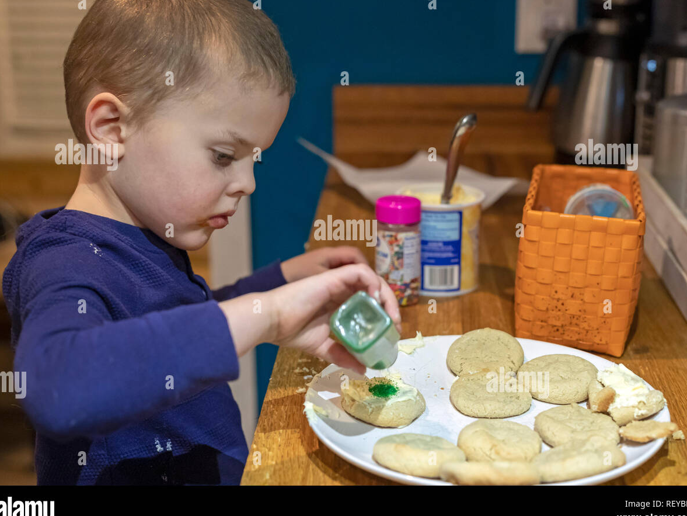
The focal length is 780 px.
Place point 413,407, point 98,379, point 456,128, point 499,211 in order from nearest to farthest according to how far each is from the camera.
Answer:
1. point 98,379
2. point 413,407
3. point 456,128
4. point 499,211

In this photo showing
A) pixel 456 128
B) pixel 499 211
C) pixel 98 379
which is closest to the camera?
pixel 98 379

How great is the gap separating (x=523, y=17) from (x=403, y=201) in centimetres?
85

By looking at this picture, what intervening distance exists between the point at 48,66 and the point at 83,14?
216 millimetres

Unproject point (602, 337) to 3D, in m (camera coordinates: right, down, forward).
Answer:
(0.32, 0.10, 0.96)

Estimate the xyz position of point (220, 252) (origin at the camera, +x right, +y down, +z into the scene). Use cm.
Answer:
(-30, -1, 191)

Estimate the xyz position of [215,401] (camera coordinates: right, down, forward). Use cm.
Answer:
(-16, 18, 100)

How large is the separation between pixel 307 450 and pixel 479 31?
4.18ft

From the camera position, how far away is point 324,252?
1142mm

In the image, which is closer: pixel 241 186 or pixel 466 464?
pixel 466 464

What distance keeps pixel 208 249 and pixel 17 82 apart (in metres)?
0.82

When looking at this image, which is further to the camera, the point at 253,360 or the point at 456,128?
the point at 253,360

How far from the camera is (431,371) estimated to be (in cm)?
90

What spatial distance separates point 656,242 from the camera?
1206mm

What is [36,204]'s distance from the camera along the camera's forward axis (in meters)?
2.38

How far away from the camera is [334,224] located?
4.59 ft

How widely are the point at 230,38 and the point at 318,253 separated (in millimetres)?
406

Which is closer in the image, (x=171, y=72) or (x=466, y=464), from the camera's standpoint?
(x=466, y=464)

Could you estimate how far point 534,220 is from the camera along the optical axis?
97 centimetres

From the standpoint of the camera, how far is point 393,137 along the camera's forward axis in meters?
1.83

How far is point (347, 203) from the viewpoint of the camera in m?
1.50

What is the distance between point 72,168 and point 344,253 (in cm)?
160

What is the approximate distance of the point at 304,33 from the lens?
179 cm
